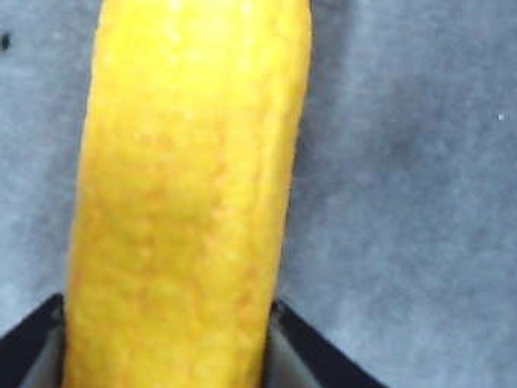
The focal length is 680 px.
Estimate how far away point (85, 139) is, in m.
0.12
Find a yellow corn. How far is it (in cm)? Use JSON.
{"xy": [204, 31], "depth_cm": 10.8}
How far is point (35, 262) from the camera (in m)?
0.15
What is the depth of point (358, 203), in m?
0.14
